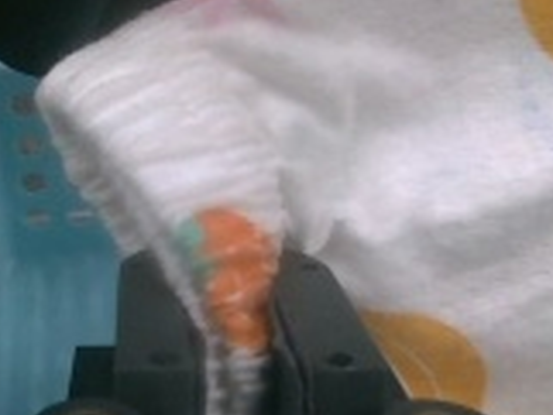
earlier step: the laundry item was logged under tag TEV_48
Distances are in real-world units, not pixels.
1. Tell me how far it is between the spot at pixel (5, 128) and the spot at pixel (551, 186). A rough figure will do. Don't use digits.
Six inches
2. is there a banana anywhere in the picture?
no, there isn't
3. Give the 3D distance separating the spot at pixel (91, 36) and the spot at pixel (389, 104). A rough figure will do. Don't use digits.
Three inches
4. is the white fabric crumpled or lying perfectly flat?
crumpled
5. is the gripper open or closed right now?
it's closed on part of the fabric.
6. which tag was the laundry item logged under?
TEV_48
